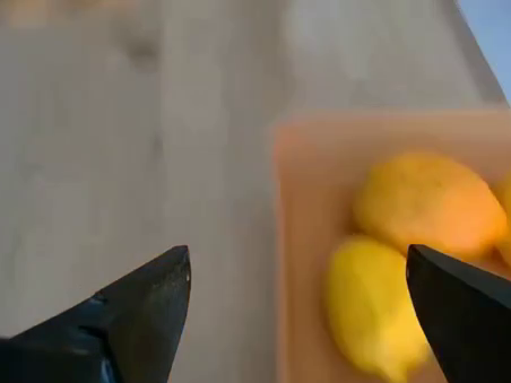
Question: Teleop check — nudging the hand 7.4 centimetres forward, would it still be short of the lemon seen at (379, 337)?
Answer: Nope.

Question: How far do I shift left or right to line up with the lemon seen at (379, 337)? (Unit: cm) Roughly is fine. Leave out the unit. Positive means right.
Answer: +4

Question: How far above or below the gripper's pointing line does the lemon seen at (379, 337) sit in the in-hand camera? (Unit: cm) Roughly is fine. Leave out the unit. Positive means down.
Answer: +6

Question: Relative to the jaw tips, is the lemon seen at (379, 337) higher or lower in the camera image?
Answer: Lower.

